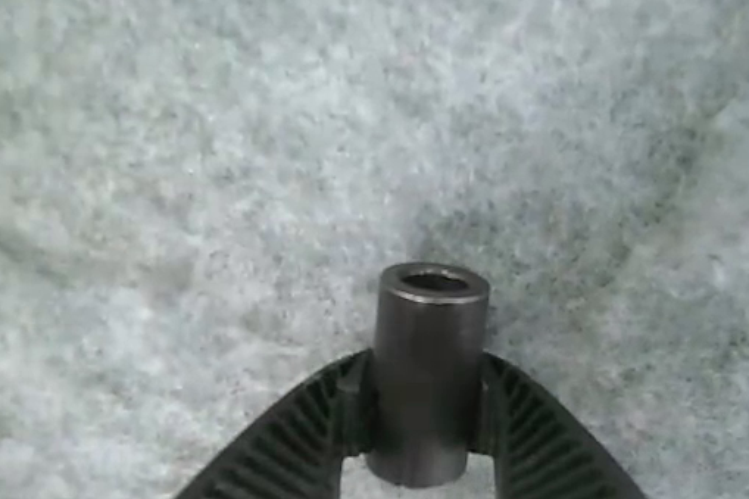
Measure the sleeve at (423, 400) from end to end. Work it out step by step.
True span ~ 3.9 cm
Opposite edges: (415, 488), (436, 264)
Apparent span = sqrt((436 - 415)**2 + (488 - 264)**2) = 225 px
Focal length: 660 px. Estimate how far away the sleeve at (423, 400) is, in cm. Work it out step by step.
Depth = focal length * true span / apparent span = 660 * 3.9 / 225 = 11.4 cm
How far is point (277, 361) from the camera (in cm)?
12.9
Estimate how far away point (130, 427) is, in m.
0.130
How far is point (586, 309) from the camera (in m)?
0.128
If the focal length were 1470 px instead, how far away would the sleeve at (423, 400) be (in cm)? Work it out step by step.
Depth = focal length * true span / apparent span = 1470 * 3.9 / 225 = 25.5 cm
